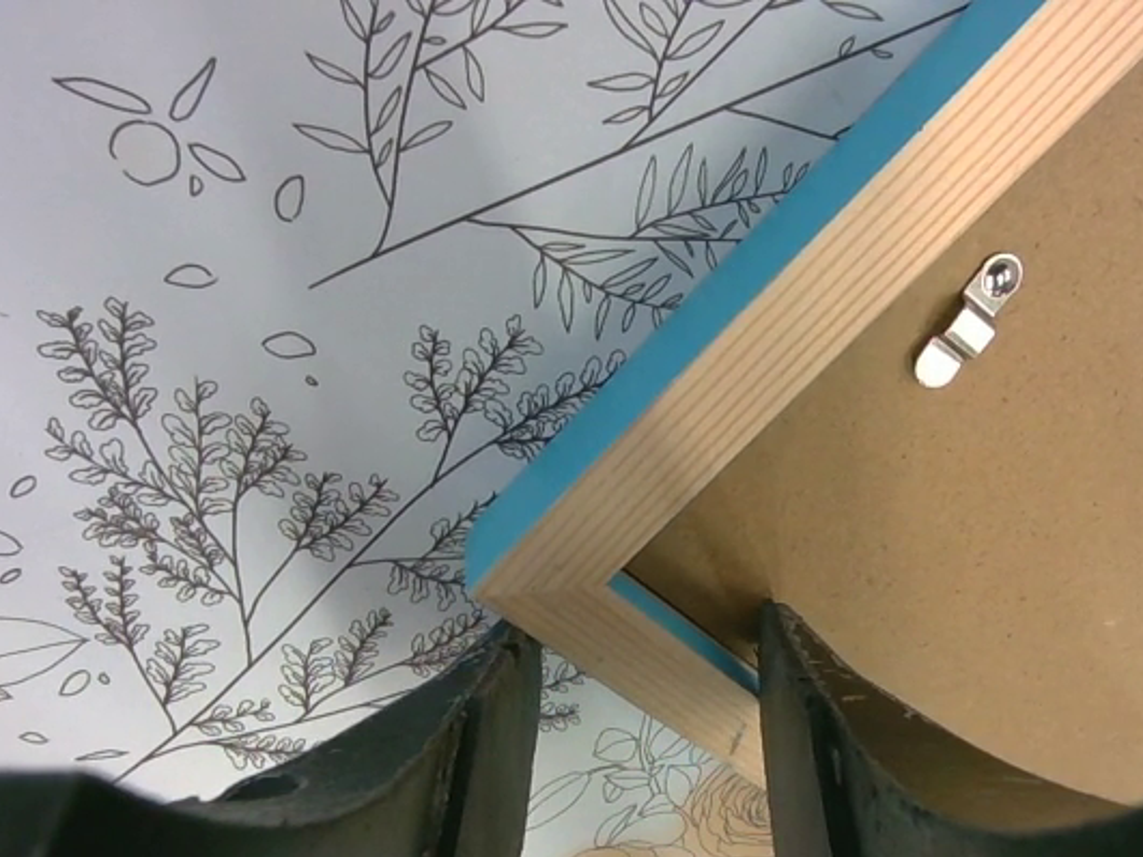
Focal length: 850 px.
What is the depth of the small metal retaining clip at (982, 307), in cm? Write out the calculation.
Real size ~ 2.3 cm
Opposite edges: (927, 385), (1017, 259)
Apparent size = sqrt((1017 - 927)**2 + (385 - 259)**2) = 155 px
Depth = focal length * real size / apparent size = 850 * 2.3 / 155 = 12.6 cm
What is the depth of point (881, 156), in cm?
10.9
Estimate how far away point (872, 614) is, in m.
0.154
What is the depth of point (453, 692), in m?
0.102
